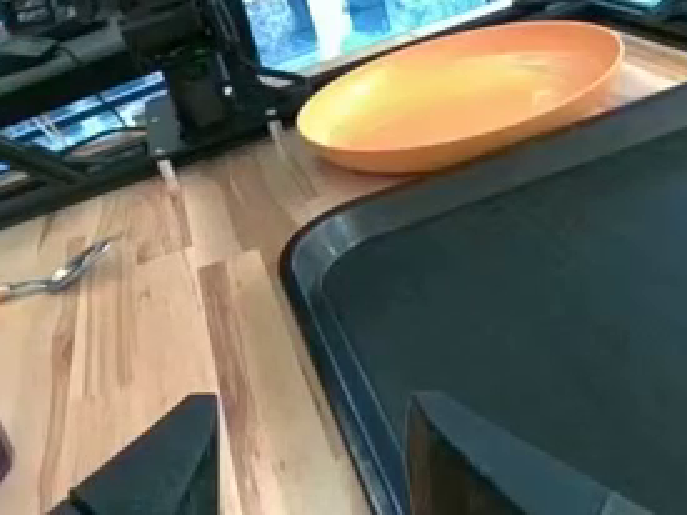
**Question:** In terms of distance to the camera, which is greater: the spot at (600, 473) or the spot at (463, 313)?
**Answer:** the spot at (463, 313)

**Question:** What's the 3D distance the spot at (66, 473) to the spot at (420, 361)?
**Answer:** about 18 centimeters

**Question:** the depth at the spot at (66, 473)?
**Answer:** about 39 centimeters

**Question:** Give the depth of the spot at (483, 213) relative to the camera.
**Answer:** about 52 centimeters

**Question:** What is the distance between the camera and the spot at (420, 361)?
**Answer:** about 40 centimeters

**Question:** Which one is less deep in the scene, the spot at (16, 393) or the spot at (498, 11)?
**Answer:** the spot at (16, 393)

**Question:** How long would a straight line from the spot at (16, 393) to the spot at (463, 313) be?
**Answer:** about 27 centimeters

